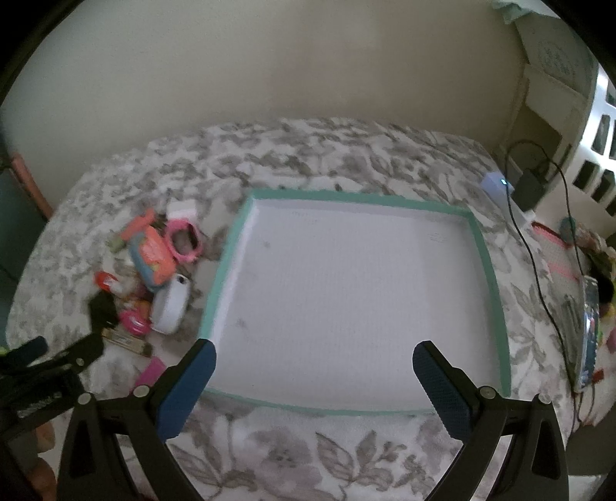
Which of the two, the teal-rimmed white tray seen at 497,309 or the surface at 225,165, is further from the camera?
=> The surface at 225,165, I'd say.
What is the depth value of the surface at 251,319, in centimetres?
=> It's about 22.6 centimetres away.
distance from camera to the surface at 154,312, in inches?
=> Roughly 8.2 inches.
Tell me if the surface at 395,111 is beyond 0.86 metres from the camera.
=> no
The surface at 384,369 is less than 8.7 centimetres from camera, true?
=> no
